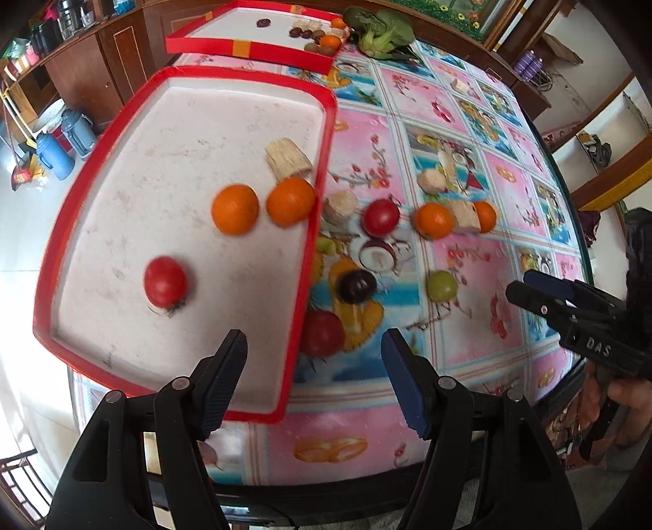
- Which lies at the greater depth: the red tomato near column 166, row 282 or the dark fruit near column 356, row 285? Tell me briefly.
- The more distant is the dark fruit.
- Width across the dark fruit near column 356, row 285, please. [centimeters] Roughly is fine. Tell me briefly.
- My estimate is 3 centimeters.
